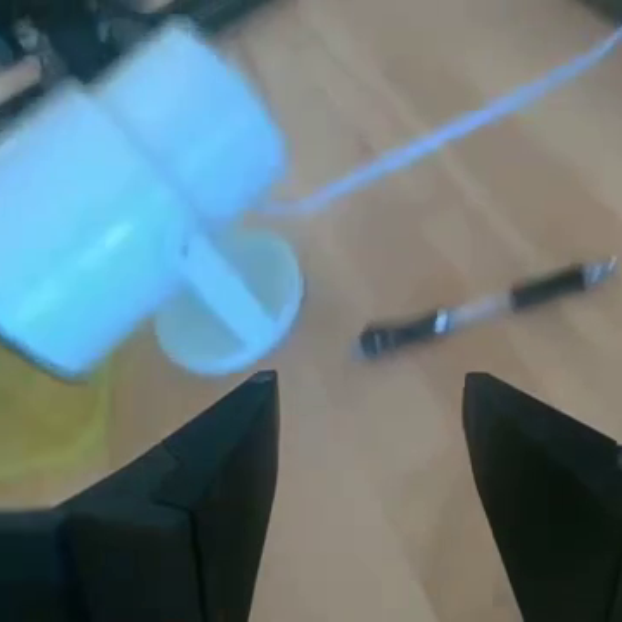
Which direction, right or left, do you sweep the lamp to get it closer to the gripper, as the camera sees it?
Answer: right
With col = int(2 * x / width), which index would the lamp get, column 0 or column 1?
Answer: column 0
